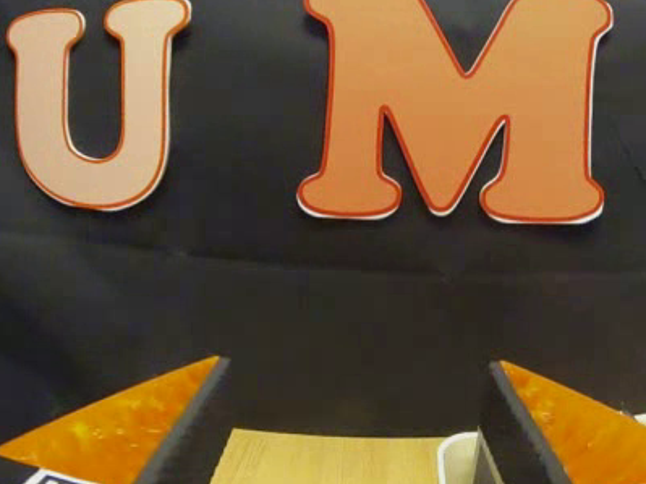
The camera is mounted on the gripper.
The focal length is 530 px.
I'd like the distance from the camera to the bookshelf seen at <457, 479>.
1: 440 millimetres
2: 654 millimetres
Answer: 1
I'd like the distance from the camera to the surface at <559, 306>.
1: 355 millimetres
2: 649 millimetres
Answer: 2
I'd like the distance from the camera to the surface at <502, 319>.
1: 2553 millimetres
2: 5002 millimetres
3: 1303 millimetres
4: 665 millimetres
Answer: 4
